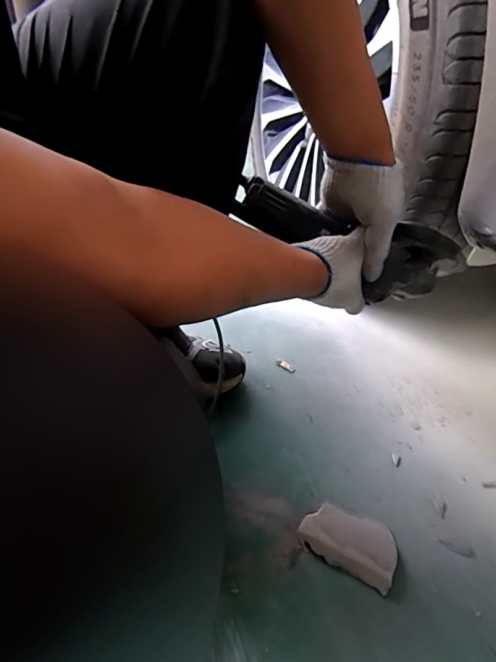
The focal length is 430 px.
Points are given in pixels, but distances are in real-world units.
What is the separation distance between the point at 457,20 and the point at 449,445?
508 millimetres

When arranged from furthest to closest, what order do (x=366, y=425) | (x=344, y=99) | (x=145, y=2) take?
(x=366, y=425), (x=344, y=99), (x=145, y=2)

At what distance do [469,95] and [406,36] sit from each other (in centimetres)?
11.0

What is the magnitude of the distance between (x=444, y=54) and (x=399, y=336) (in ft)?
1.412

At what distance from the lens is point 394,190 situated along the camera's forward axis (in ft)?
1.496

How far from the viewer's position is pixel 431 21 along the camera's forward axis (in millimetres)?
481

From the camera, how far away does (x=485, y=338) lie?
0.754 metres

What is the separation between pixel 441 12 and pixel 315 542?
59.2 cm

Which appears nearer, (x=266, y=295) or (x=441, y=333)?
(x=266, y=295)

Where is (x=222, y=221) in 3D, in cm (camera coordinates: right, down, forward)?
(-2.0, -8.5, 33.5)

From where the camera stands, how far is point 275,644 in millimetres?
393

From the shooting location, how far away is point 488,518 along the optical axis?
500 millimetres

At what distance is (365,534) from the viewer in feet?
1.545

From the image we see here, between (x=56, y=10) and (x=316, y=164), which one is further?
(x=316, y=164)

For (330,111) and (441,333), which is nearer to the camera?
(330,111)

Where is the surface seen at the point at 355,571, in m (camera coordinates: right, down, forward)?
(0.110, 0.245, 0.437)

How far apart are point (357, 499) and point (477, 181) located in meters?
0.386

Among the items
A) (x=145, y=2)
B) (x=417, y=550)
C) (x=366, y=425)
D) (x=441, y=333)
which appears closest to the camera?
(x=145, y=2)

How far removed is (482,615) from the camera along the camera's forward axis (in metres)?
0.418

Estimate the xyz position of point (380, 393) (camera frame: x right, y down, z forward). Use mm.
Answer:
(202, 96, 657)

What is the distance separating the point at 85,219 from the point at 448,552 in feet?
1.605

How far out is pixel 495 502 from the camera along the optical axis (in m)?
0.518

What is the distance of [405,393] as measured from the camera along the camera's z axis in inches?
25.88
